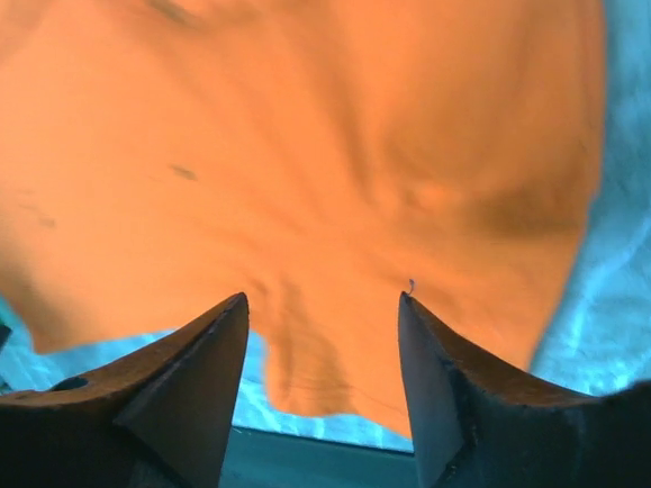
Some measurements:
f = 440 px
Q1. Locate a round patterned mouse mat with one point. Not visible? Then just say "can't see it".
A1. can't see it

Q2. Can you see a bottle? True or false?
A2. False.

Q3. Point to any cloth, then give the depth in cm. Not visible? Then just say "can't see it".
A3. [306, 151], 20.0 cm

